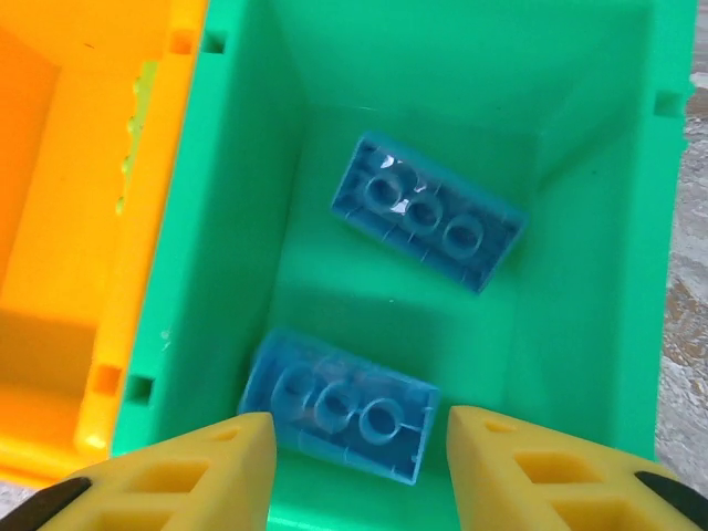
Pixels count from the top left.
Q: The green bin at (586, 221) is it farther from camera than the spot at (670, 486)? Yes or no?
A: Yes
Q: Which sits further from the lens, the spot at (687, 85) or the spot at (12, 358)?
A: The spot at (12, 358)
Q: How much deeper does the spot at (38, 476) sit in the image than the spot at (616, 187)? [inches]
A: 1.4 inches
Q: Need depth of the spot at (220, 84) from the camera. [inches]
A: 4.3 inches
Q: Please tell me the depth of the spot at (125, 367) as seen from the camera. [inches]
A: 4.1 inches
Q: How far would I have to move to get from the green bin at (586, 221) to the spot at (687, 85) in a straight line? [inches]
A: 1.5 inches
